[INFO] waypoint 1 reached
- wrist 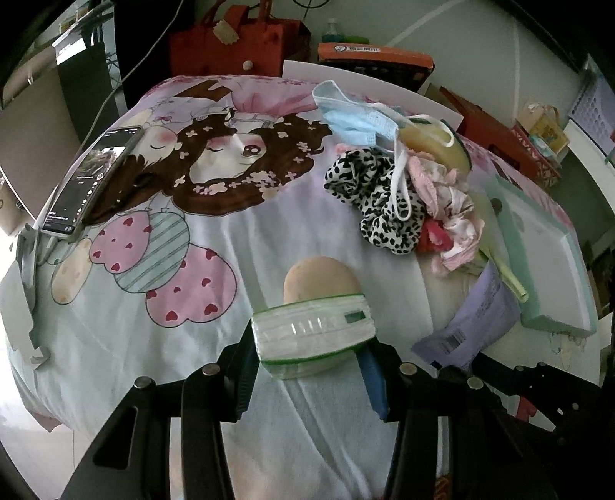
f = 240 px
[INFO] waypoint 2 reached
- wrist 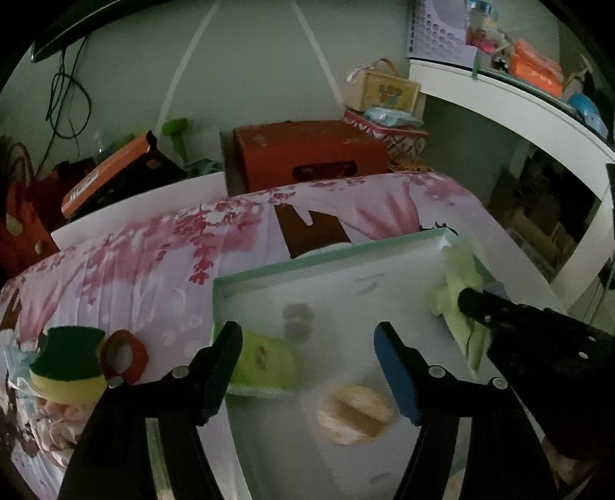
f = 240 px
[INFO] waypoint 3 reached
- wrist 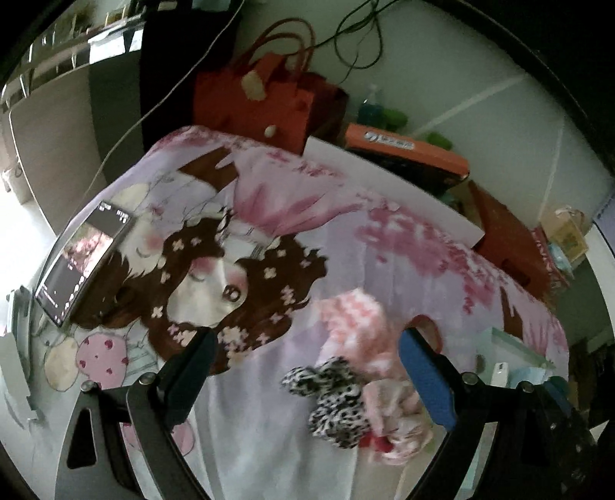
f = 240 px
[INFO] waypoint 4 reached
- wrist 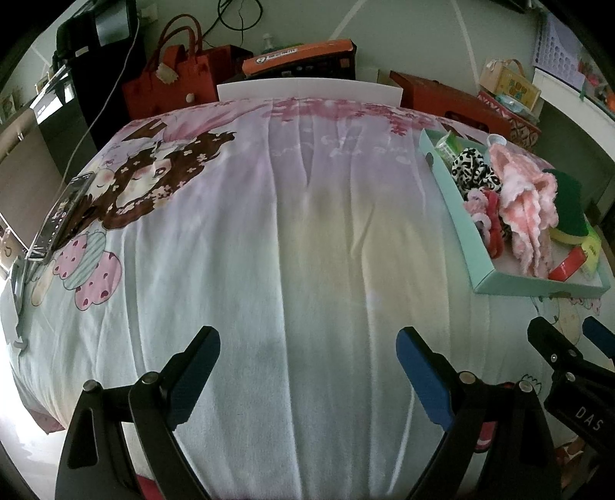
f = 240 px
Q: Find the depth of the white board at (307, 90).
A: 397 mm
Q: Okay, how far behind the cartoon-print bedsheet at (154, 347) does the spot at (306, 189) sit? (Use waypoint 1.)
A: 79 mm
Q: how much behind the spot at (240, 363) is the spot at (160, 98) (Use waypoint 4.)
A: 282 mm
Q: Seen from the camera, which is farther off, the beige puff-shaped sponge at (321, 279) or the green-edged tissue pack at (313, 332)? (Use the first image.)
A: the beige puff-shaped sponge
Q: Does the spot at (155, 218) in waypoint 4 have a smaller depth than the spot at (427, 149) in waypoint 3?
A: yep
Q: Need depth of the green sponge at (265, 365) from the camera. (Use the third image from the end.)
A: 153 mm
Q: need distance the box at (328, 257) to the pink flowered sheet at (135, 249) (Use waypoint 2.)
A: 276 mm
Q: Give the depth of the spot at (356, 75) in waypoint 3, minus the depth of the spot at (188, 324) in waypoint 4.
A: 354 mm
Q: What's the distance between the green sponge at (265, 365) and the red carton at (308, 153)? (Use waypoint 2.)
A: 416 mm
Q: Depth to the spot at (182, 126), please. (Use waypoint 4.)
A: 319 mm
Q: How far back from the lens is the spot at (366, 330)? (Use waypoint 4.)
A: 135 mm
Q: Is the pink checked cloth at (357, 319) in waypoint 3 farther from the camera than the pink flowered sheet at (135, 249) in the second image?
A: nope
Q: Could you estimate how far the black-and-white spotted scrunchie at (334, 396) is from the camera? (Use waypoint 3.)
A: 160 mm
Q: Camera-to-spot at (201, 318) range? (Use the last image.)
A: 139 mm
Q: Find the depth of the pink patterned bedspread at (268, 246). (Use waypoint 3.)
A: 269 mm
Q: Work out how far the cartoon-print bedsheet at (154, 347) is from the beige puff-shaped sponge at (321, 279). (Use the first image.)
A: 118 mm
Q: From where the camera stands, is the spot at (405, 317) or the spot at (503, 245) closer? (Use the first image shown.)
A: the spot at (405, 317)
